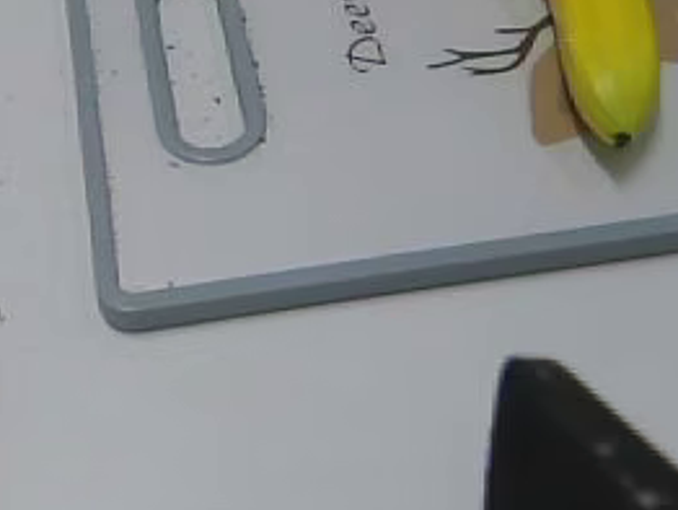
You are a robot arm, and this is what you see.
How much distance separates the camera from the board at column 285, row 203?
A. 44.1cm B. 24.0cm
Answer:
A. 44.1cm
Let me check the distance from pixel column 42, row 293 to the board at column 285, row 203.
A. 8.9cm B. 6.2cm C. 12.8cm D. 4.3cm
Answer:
A. 8.9cm
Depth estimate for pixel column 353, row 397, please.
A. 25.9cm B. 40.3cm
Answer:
B. 40.3cm
